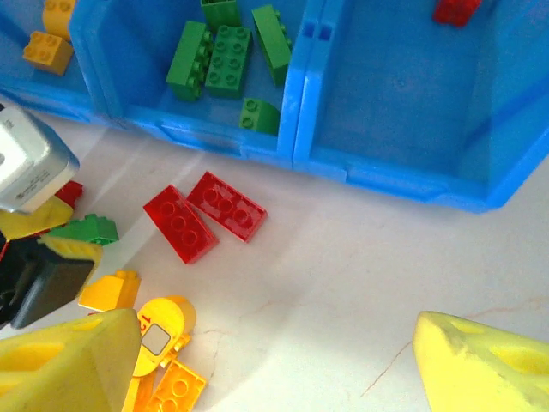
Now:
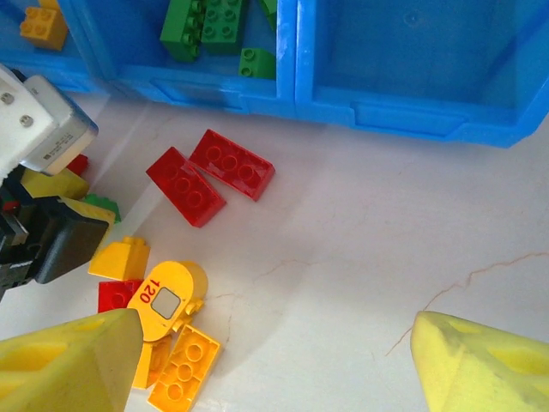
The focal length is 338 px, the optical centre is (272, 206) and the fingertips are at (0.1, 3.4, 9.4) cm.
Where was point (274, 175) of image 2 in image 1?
[266, 220]
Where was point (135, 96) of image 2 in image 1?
[136, 131]
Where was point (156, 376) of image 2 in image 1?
[141, 410]
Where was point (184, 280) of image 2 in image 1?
[175, 317]
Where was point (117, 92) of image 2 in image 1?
[117, 125]
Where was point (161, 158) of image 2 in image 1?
[159, 195]
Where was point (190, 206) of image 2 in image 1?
[184, 244]
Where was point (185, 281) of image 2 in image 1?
[176, 319]
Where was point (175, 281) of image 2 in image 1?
[166, 318]
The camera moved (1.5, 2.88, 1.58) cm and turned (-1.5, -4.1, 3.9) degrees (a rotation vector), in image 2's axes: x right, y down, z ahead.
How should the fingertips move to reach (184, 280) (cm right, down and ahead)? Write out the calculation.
Match in image 1: (175, 317)
Lens distortion: small
Corrected for the turn = (175, 317) rotated by (1.5, 4.1, -3.9) degrees = (209, 311)
Shift in y = 311 − 280 = 31 px
Pixels from centre = 311 − 206 = 105 px
Depth = (focal length × move down − pixels from centre × move ahead) ÷ shift = (338 × 2.88 − 105 × 1.58) ÷ 31 = (973.44 − 165.9) ÷ 31 = 807.54 ÷ 31 = 26.0 cm
Right of the camera = (x − centre x) × depth ÷ focal length = (184 − 272) × 26.0 ÷ 338 = -6.8 cm
Down from the camera = (y − centre y) × depth ÷ focal length = (280 − 206) × 26.0 ÷ 338 = 5.7 cm
From the fingertips = (right, down, depth) − fingertips = (-6.8, 5.7, 26.0) − (0.1, 3.4, 9.4) = (-6.9, 2.3, 16.6) cm
Would the fingertips close on that exact spot? no
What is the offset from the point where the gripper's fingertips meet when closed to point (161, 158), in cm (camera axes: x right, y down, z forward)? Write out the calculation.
Match in image 1: (159, 195)
Lens distortion: small
Corrected for the turn = (159, 195) rotated by (1.5, 4.1, -3.9) degrees = (184, 193)
Shift in y = 193 − 158 = 35 px
Pixels from centre = 193 − 206 = -13 px
Depth = (focal length × move down − pixels from centre × move ahead) ÷ shift = (338 × 2.88 − (-13) × 1.58) ÷ 35 = (973.44 − (-20.54)) ÷ 35 = 993.98 ÷ 35 = 28.4 cm
Right of the camera = (x − centre x) × depth ÷ focal length = (161 − 272) × 28.4 ÷ 338 = -9.3 cm
Down from the camera = (y − centre y) × depth ÷ focal length = (158 − 206) × 28.4 ÷ 338 = -4.0 cm
From the fingertips = (right, down, depth) − fingertips = (-9.3, -4.0, 28.4) − (0.1, 3.4, 9.4) = (-9.4, -7.4, 19.0) cm
Would the fingertips close on that exact spot? no
